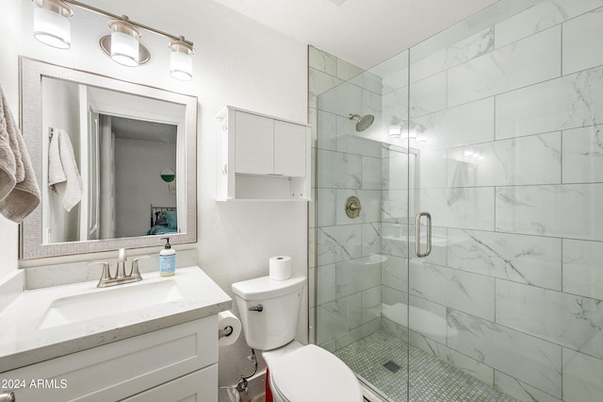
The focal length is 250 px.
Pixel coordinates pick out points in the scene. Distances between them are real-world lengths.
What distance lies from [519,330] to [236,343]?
62.9 inches

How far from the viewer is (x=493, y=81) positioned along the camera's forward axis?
145cm

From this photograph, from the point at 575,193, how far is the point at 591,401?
944mm

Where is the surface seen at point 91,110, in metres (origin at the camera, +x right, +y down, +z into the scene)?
(-0.96, -0.41, 1.15)

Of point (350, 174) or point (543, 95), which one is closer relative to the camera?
point (543, 95)

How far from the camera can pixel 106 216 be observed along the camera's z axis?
118 cm

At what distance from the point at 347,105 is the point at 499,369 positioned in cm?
189

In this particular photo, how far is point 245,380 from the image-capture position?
1.42 meters

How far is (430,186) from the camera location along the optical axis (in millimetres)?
1675

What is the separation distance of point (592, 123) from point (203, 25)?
1.98 m

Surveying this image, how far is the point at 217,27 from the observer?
58.4 inches

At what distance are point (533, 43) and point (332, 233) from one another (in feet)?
5.15

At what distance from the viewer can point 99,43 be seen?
116 centimetres

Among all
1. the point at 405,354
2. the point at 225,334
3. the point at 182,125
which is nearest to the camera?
the point at 225,334

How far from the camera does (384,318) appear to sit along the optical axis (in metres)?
1.77

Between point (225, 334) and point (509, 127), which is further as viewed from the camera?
point (509, 127)

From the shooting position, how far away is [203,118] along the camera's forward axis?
143 cm

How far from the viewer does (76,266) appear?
1.10m

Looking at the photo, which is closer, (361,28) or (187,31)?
(187,31)

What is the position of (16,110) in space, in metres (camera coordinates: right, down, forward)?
(-1.13, -0.36, 1.00)

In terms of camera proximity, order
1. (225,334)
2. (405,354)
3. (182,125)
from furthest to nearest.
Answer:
(405,354), (182,125), (225,334)

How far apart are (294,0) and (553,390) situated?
2.49 m

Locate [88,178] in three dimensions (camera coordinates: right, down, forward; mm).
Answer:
(-961, -100, 1134)
